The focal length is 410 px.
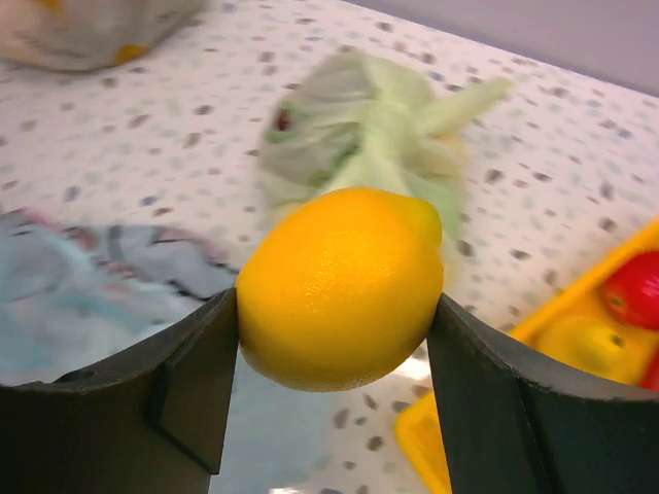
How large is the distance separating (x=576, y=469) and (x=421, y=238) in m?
0.083

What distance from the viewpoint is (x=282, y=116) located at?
390mm

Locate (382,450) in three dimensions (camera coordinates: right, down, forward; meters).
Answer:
(0.042, 0.187, 0.382)

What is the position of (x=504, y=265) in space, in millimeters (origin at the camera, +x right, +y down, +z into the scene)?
(183, 13, 445)

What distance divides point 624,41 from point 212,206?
53.2cm

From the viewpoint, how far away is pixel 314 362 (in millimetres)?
121

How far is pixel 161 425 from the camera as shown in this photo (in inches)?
3.01

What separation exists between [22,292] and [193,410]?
0.267m

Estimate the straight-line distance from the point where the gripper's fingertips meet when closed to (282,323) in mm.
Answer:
33

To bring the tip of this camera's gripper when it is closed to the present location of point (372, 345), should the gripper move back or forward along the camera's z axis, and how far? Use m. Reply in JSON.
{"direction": "back", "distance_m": 0.028}

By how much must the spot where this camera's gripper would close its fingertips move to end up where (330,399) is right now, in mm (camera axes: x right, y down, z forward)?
(-6, 125, 246)

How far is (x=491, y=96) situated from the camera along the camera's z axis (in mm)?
411

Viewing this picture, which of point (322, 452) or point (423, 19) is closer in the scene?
point (322, 452)

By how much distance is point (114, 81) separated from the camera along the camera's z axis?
1.674ft

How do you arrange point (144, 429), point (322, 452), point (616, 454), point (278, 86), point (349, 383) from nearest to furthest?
point (616, 454), point (144, 429), point (349, 383), point (322, 452), point (278, 86)

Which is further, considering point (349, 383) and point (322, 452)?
point (322, 452)

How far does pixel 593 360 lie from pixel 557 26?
16.18 inches

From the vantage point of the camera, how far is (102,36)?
1.560 feet

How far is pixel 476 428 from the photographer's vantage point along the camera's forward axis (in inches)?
3.61

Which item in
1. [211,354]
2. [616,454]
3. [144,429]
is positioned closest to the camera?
[616,454]

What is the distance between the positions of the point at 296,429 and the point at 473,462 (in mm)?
323

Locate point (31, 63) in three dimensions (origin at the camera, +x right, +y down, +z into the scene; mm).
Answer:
(-369, -229, 482)

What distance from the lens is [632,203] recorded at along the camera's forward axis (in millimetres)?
474

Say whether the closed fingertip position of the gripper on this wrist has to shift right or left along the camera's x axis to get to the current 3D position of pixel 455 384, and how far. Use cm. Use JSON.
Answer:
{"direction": "right", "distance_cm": 3.3}

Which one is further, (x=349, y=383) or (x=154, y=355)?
(x=349, y=383)

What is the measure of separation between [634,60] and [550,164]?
0.176 m

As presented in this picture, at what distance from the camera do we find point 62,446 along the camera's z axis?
54mm
